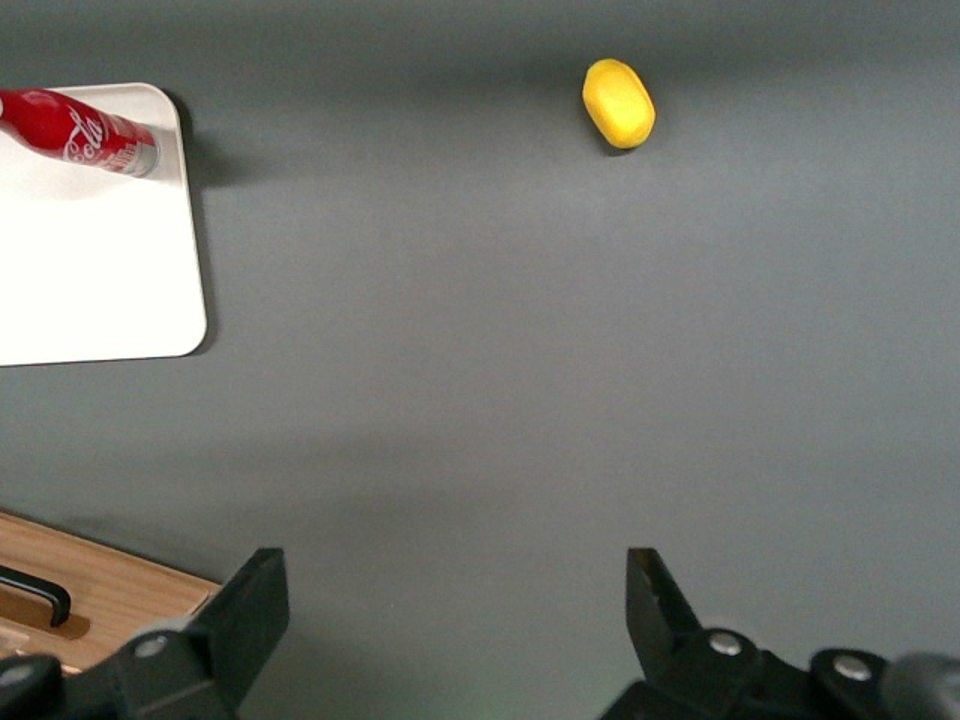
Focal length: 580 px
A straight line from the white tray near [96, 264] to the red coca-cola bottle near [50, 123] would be 17.7 cm long.
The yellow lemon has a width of 5.3 cm.
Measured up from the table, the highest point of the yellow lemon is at 5.0 cm.
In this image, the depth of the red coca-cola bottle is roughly 45.0 cm.
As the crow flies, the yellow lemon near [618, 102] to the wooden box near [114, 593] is 68.5 cm.
